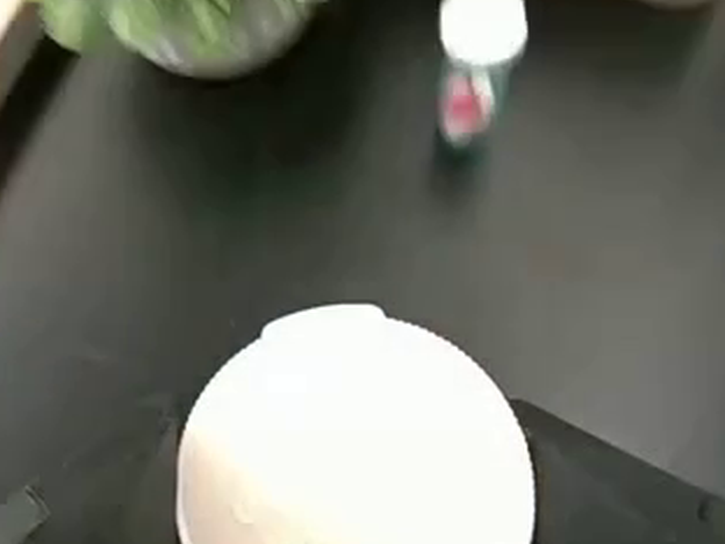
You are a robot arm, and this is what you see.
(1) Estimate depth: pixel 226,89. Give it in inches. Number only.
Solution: 12.7
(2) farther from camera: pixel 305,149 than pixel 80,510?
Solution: yes
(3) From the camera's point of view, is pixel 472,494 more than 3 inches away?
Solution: yes
